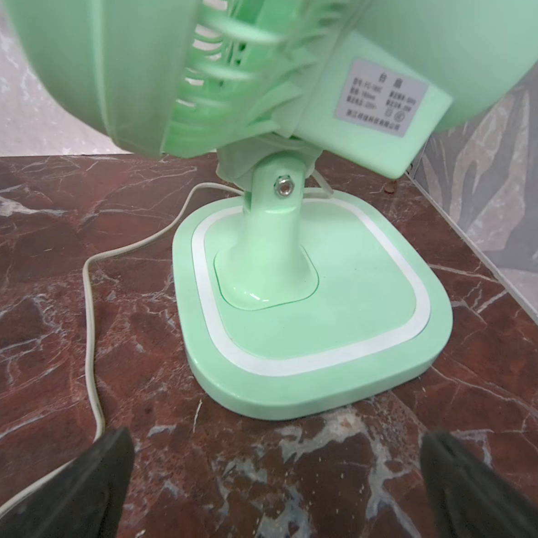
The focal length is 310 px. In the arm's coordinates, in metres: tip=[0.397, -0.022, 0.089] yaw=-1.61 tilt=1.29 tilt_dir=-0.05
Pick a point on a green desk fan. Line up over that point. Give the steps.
Green desk fan: pixel (176, 95)
Spot straight below the gripper: (267, 510)
Offset right in the picture ≈ -0.025 m
Offset up in the picture ≈ 0.036 m
Picture right, in the arm's axes = (cos(yaw), sin(yaw)) = (cos(-1.61), sin(-1.61)) = (-0.039, -0.999)
Picture up, in the arm's axes = (-sin(yaw), cos(yaw)) = (0.999, -0.039)
Move = offset right * picture right + offset up * picture up = -0.025 * (-0.039, -0.999) + 0.036 * (0.999, -0.039) = (0.037, 0.024) m
New position = tip + move = (0.397, -0.022) + (0.037, 0.024) = (0.434, 0.002) m
Distance to move = sqrt(0.037^2 + 0.024^2) = 0.044 m
Lined up before moving (within 0.02 m)? 0.044 >= 0.02, so no
